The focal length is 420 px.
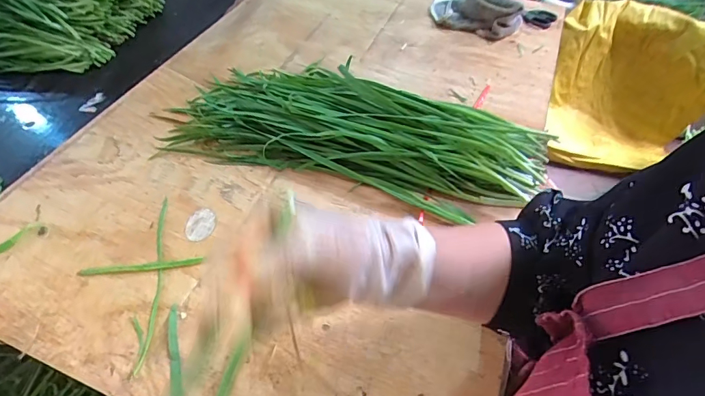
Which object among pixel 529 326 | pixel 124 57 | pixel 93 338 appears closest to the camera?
pixel 529 326

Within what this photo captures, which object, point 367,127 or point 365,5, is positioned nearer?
point 367,127

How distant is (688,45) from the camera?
1225 millimetres

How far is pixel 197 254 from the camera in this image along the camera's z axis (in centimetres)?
46.1

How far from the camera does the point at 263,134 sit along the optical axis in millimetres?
550

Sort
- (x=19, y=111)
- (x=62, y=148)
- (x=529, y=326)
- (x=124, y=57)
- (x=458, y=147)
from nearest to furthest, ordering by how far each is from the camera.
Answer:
(x=529, y=326)
(x=458, y=147)
(x=62, y=148)
(x=19, y=111)
(x=124, y=57)

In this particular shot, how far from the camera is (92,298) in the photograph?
16.78 inches

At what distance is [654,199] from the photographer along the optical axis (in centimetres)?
22.6

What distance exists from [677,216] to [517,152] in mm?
324

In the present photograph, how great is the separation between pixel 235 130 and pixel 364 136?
0.586 feet

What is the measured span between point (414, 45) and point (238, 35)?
317mm

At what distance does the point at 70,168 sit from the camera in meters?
0.547

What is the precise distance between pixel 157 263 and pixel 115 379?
116 mm

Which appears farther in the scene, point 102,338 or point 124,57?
point 124,57

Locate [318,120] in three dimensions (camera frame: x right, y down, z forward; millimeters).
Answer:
(-44, -100, 540)

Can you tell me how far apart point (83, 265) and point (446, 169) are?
0.421 m

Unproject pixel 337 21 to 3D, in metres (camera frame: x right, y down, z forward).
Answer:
(-0.030, -0.340, 0.805)

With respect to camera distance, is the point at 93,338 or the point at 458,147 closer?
the point at 93,338

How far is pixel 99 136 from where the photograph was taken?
585 millimetres

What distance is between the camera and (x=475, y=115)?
527 mm

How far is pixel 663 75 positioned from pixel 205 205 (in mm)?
1439

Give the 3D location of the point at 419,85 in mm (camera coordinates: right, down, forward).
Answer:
(109, -184, 683)

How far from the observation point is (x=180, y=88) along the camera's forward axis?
0.660m
